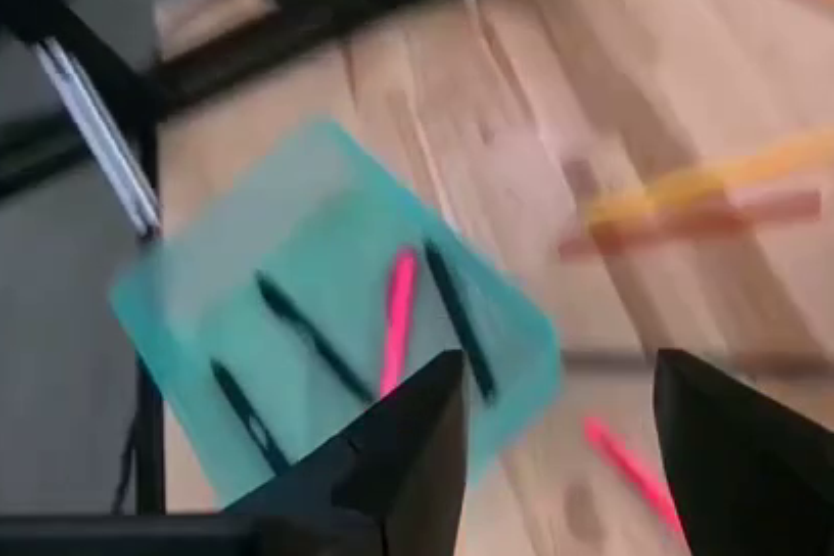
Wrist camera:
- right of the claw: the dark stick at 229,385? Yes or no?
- no
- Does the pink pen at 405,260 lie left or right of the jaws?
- left
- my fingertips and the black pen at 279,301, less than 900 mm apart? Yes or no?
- yes
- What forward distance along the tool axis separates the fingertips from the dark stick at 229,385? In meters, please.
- about 0.288 m
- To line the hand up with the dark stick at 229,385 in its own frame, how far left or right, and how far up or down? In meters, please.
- left by 0.197 m and down by 0.176 m
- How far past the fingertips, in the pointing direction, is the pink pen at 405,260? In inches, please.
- about 12.8 in
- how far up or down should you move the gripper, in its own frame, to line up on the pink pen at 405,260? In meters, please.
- down by 0.101 m
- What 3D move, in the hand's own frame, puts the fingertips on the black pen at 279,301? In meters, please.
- left by 0.173 m, down by 0.134 m and forward by 0.333 m
